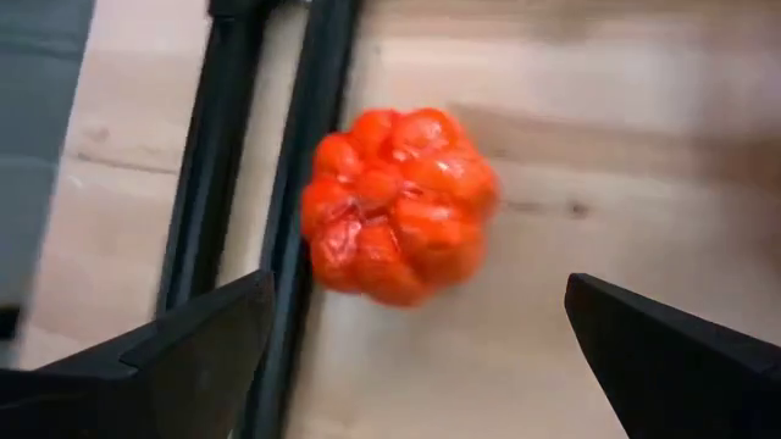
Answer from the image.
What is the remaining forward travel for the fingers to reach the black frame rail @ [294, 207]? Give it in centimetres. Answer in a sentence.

Along the gripper's pointing direction, the black frame rail @ [294, 207] lies ahead of the fingertips by 8.9 centimetres.

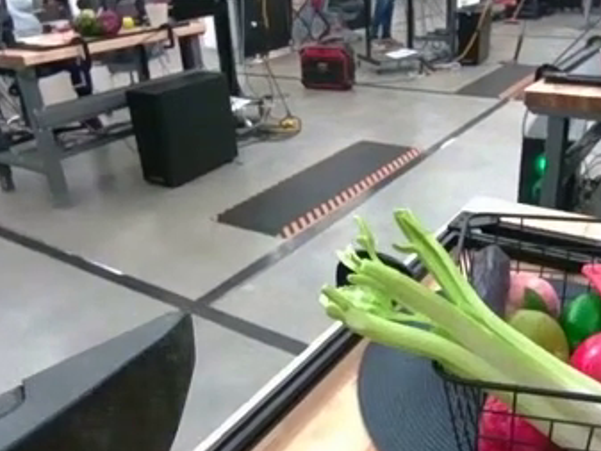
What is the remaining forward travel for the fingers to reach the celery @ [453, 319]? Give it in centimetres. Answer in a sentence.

Along the gripper's pointing direction, the celery @ [453, 319] lies ahead of the fingertips by 25.4 centimetres.

